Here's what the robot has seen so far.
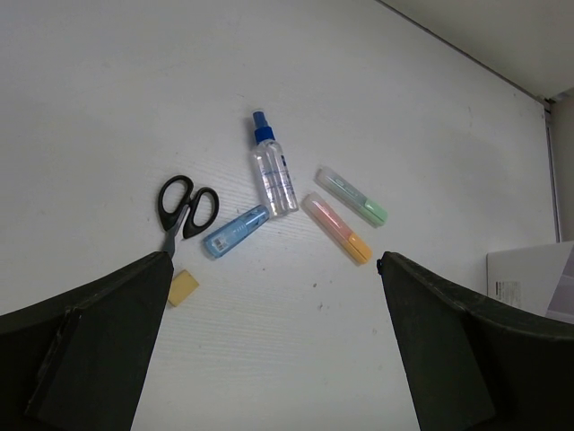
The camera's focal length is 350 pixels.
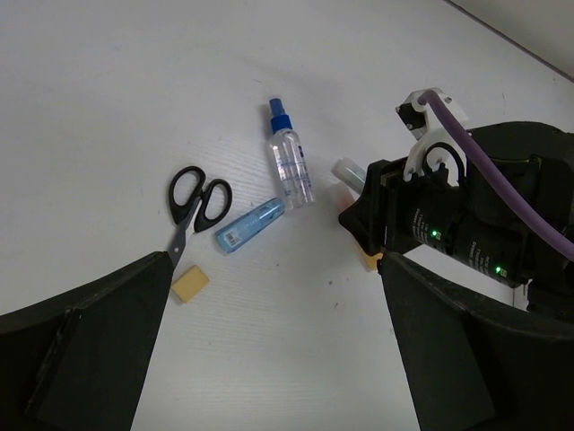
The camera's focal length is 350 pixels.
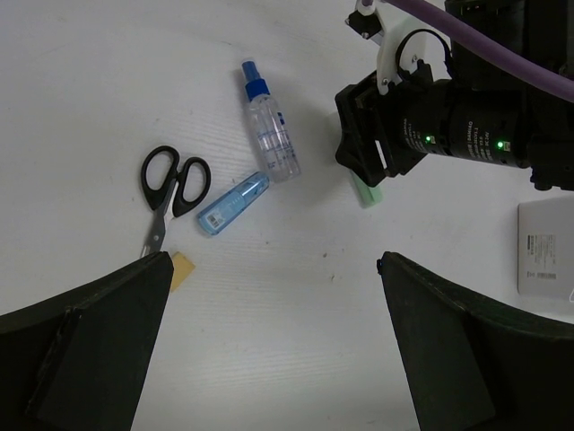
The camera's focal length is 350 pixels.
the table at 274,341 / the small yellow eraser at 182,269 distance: 12.3 centimetres
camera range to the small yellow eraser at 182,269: 32.4 centimetres
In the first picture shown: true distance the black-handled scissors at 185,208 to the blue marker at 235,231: 5.9 centimetres
